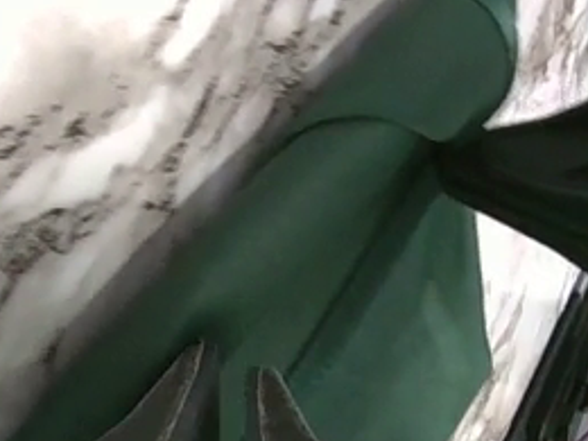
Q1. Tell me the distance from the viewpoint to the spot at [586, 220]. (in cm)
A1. 22.3cm

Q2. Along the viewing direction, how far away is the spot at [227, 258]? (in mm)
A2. 165mm

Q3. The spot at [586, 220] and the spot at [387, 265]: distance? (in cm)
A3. 5.3cm

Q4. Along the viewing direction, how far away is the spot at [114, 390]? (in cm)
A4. 14.3cm

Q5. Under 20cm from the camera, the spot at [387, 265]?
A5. no

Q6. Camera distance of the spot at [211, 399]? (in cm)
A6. 14.2cm

